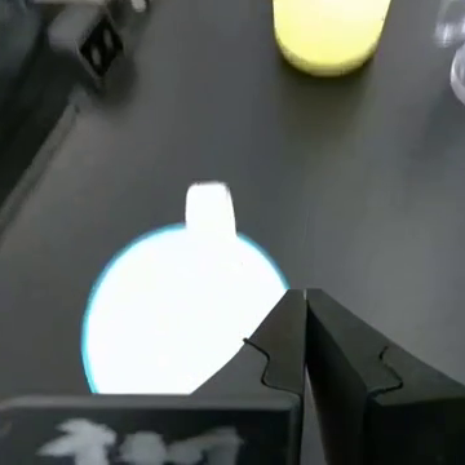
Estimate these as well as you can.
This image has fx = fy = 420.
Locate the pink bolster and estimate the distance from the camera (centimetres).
no pink bolster in this image

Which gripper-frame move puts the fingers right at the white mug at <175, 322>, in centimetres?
left: 4.6 cm / down: 3.7 cm / forward: 4.9 cm

